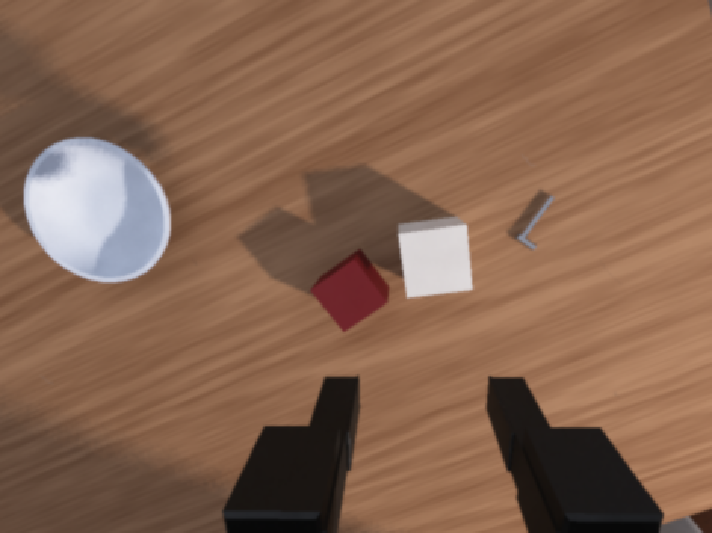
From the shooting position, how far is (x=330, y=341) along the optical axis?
27.2 centimetres

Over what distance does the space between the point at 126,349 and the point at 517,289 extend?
0.917 ft

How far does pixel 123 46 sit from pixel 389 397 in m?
0.280

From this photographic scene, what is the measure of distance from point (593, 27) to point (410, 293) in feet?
0.609

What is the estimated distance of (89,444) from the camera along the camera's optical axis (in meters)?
0.316

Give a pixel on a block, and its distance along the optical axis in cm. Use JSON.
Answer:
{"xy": [351, 290], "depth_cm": 22.6}

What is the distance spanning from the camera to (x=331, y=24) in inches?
8.78

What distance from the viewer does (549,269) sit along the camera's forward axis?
24.1cm

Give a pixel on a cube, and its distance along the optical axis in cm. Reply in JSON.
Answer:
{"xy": [436, 257], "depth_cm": 21.0}

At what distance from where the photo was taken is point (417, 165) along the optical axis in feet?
0.773

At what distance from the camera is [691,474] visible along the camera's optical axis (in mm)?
265

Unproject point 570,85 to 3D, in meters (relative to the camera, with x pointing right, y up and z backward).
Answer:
(0.129, 0.108, -0.213)

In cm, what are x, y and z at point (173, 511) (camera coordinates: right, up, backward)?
(-14.4, -19.8, -32.5)

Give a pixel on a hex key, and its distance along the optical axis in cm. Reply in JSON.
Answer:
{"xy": [532, 222], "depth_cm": 23.1}

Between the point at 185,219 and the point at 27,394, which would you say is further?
the point at 27,394

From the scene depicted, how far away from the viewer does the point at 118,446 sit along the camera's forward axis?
314 mm

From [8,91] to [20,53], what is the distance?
24mm

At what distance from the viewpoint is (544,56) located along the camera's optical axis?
212 mm

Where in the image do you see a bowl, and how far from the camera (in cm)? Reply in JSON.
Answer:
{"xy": [97, 210], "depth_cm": 26.4}
